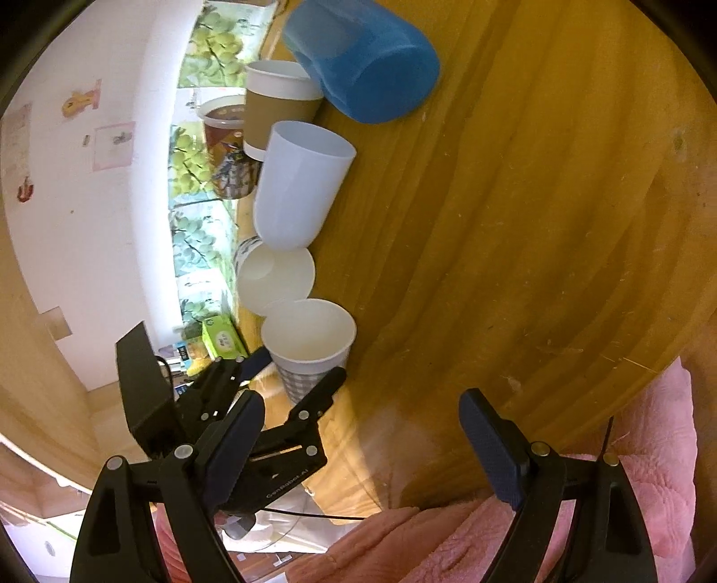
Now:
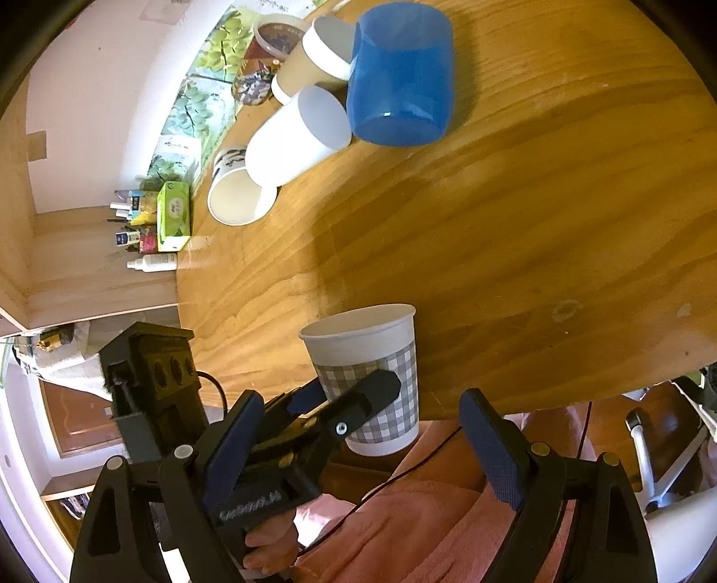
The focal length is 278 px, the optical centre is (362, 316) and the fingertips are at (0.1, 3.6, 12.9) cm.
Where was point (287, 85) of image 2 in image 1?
[258, 138]
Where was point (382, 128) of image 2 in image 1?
[369, 91]
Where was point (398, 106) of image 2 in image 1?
[367, 61]
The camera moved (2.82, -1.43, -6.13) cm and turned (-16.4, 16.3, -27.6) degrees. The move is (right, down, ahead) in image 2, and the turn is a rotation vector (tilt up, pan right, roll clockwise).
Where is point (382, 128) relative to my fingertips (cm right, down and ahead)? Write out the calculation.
Match in image 1: (369, 91)
Lens distortion: too large to triangulate
Depth: about 13.4 cm
Right of the camera: about 1.1 cm
Down from the camera: about -10.9 cm
Offset = (right, down, depth) - fingertips = (1.1, -10.9, 13.4) - (0.1, 3.6, 12.9) = (1.0, -14.5, 0.5) cm
Would the fingertips close on that exact spot? no
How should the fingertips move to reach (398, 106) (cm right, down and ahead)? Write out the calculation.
Match in image 1: (367, 61)
Lens distortion: too large to triangulate
Depth: about 11.2 cm
Right of the camera: about 1.8 cm
Down from the camera: about -10.8 cm
Offset = (right, down, depth) - fingertips = (1.8, -10.8, 11.2) - (0.1, 3.6, 12.9) = (1.7, -14.4, -1.7) cm
Would the fingertips close on that exact spot? no
